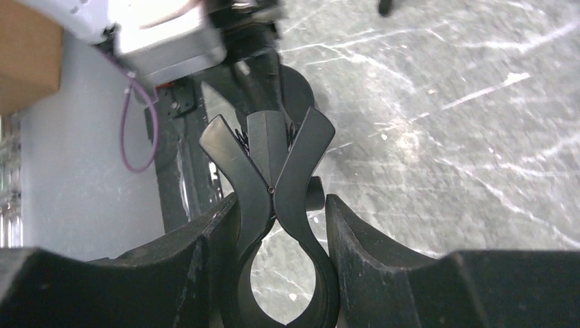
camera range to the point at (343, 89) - 42 centimetres
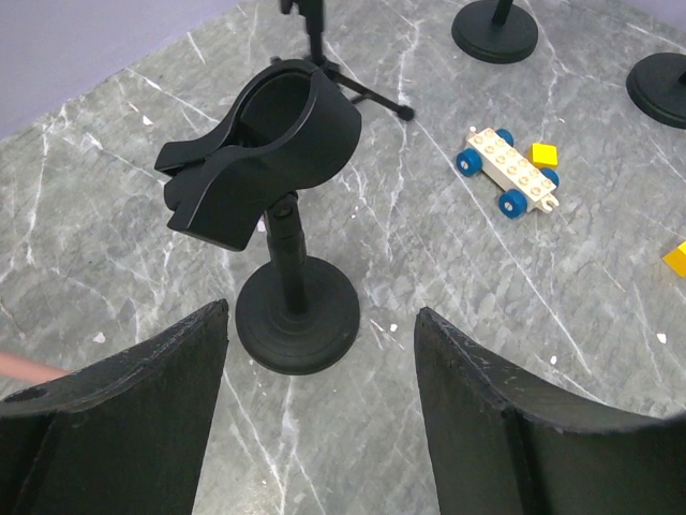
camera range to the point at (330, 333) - 40 centimetres
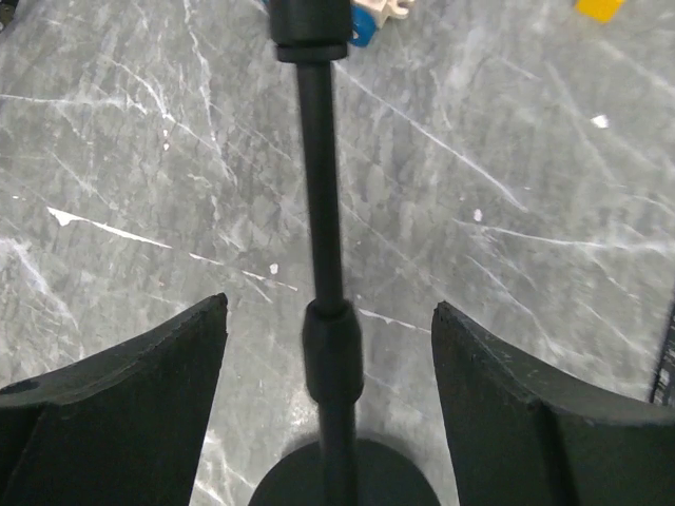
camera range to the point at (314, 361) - 17 centimetres
